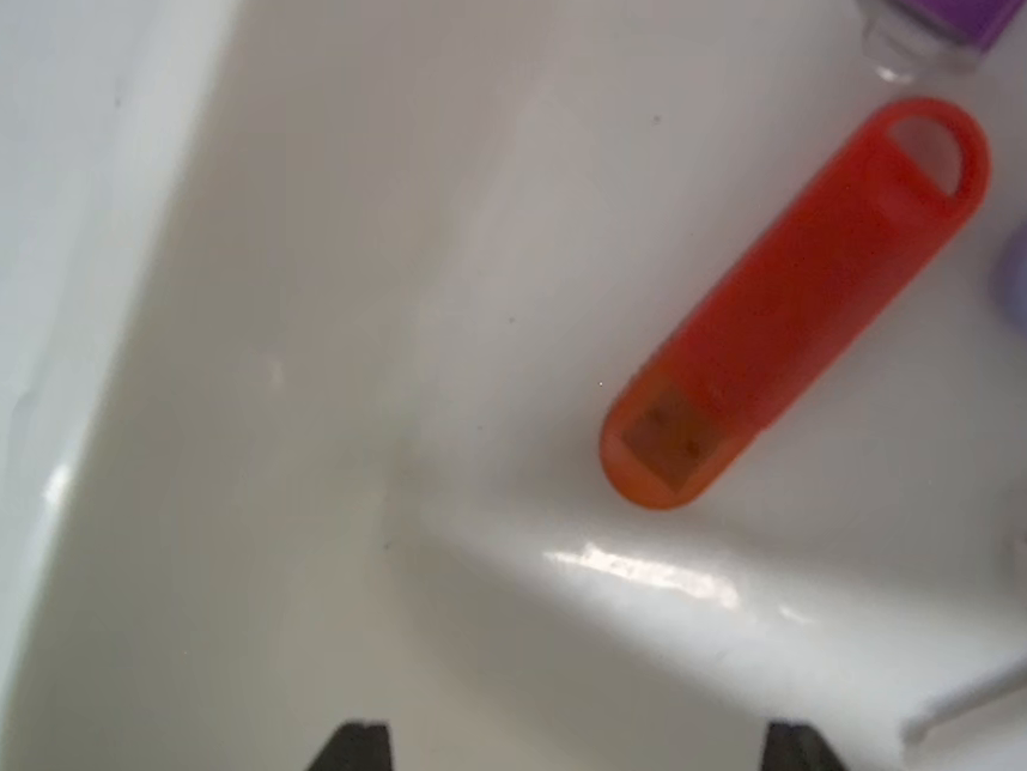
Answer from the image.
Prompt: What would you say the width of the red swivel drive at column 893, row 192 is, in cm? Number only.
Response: 1.8

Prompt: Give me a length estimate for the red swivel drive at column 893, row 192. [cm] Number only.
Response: 6.6

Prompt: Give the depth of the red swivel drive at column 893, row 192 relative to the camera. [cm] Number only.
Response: 10.4

